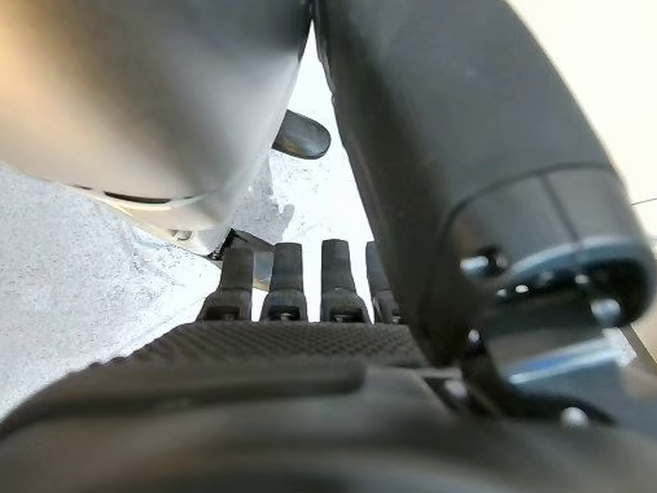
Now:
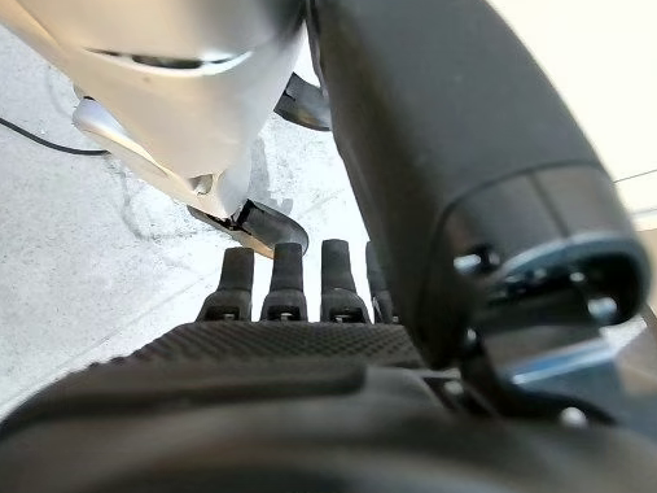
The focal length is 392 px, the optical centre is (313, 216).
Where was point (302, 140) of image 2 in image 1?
[287, 168]
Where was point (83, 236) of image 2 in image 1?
[65, 266]
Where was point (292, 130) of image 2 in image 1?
[277, 158]
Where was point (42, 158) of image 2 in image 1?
[26, 188]
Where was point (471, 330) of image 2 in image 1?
on the gripper
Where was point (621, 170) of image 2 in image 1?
hidden
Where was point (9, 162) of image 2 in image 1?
out of view
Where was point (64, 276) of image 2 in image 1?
[45, 307]
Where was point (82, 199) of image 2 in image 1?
[65, 228]
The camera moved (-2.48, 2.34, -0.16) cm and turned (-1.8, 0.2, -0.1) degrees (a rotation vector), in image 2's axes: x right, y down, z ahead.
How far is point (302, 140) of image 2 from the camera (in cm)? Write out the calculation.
Same point in image 1: (287, 168)
Lens distortion: small
Corrected for the turn = (287, 168) rotated by (1.8, -0.2, 0.1) degrees = (286, 155)
Disparity in x = 286 - 302 = -16 px
Pixels from centre = 286 - 313 = -27 px
Depth = (focal length * move right - pixels from centre * move ahead) / disparity = (392 * (-2.48) - (-27) * (-0.16)) / (-16) = (-972.16 - 4.32) / (-16) = -976.48 / (-16) = 61.0 cm
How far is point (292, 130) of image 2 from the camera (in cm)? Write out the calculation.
Same point in image 1: (277, 158)
Lens distortion: small
Corrected for the turn = (277, 158) rotated by (1.8, -0.2, 0.1) degrees = (276, 145)
Disparity in x = 276 - 292 = -16 px
Pixels from centre = 276 - 313 = -37 px
Depth = (focal length * move right - pixels from centre * move ahead) / disparity = (392 * (-2.48) - (-37) * (-0.16)) / (-16) = (-972.16 - 5.92) / (-16) = -978.08 / (-16) = 61.1 cm
